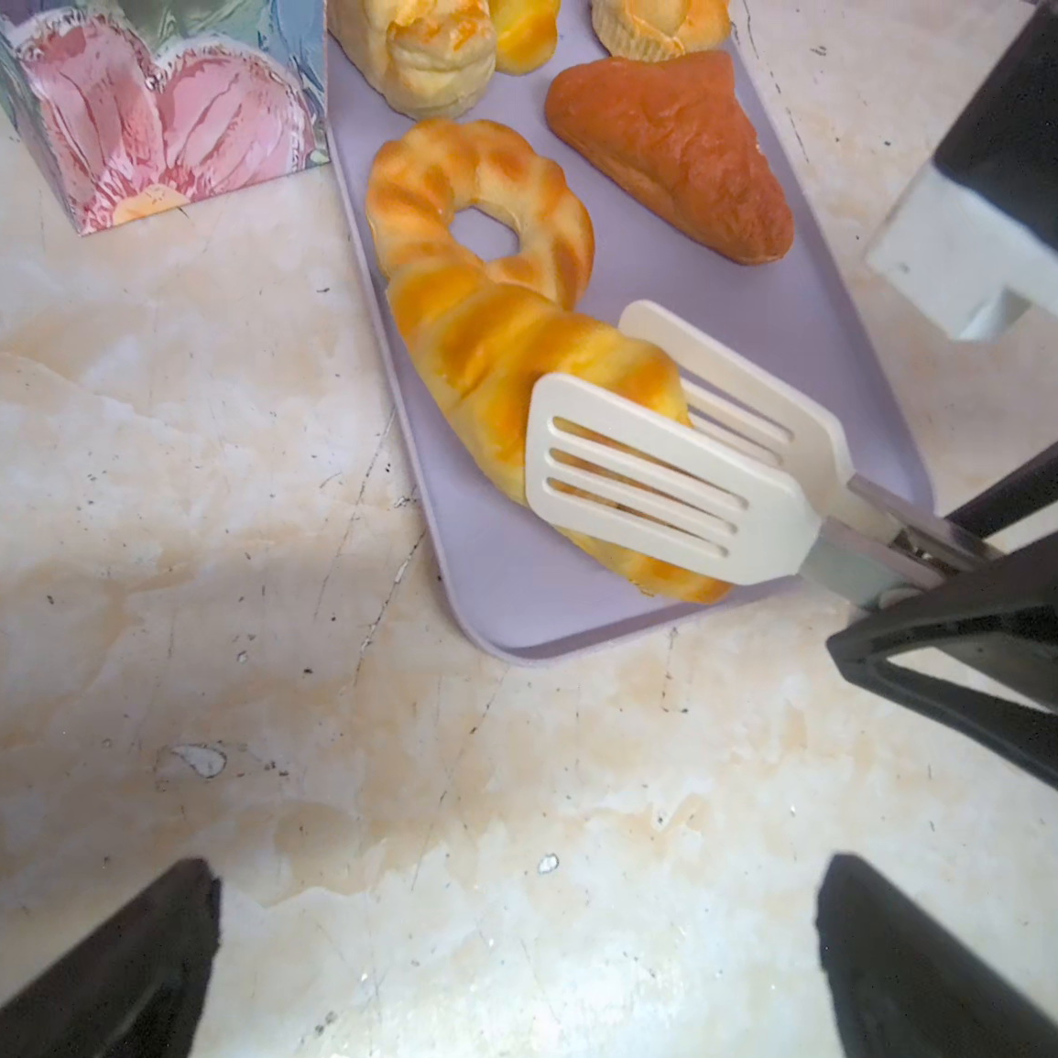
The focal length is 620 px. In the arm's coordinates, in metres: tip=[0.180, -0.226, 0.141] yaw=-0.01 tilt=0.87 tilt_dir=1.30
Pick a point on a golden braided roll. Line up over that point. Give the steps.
Golden braided roll: pixel (509, 351)
Where the gripper would land: (399, 841)
Error right in the picture ≈ 0.019 m
Error up in the picture ≈ 0.138 m
Picture right, in the arm's axes = (cos(yaw), sin(yaw)) = (cos(-0.01), sin(-0.01)) = (1.000, -0.010)
Picture up, in the arm's axes = (-sin(yaw), cos(yaw)) = (0.010, 1.000)
Move = error right * picture right + error up * picture up = 0.019 * (1.000, -0.010) + 0.138 * (0.010, 1.000) = (0.020, 0.138) m
New position = tip + move = (0.180, -0.226) + (0.020, 0.138) = (0.200, -0.088) m
Distance to move = sqrt(0.020^2 + 0.138^2) = 0.139 m
Lined up already (within 0.02 m)? 0.139 >= 0.02, so no
